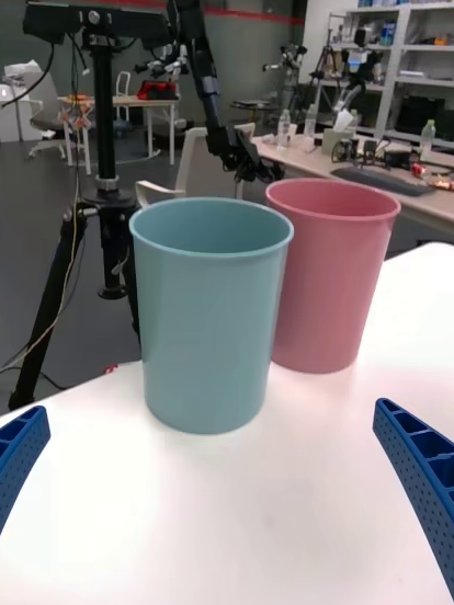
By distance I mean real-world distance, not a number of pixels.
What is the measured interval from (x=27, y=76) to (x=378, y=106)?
5.406 metres

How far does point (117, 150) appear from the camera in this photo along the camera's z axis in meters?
5.639

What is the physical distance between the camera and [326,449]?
473 millimetres

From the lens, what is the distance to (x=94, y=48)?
67.0cm

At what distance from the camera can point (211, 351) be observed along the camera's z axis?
0.417 m

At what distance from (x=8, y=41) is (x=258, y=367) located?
6.901m

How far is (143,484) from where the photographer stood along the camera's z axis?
42.2 centimetres

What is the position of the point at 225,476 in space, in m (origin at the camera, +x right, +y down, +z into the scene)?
(-0.002, 0.175, 0.436)

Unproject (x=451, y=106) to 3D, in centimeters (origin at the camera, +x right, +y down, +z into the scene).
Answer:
(337.6, -295.0, 645.7)

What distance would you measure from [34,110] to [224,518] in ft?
19.635

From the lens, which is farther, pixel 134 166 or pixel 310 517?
pixel 134 166

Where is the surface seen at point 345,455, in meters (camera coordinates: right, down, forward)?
(0.127, 0.164, 0.466)

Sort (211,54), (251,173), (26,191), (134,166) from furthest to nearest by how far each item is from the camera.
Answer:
(134,166) > (26,191) > (251,173) > (211,54)

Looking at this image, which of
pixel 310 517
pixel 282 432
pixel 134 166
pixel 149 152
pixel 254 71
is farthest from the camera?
pixel 254 71

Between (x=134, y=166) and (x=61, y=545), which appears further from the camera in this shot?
(x=134, y=166)

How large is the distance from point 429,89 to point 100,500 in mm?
7809

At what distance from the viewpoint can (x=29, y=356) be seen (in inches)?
33.48

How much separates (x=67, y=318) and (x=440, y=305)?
1846 millimetres

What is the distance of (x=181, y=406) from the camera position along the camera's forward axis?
46.2cm

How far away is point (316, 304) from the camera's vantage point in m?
0.526

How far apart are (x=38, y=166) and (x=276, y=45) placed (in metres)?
5.190

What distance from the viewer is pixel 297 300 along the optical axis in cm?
53.4

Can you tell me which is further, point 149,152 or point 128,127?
point 128,127
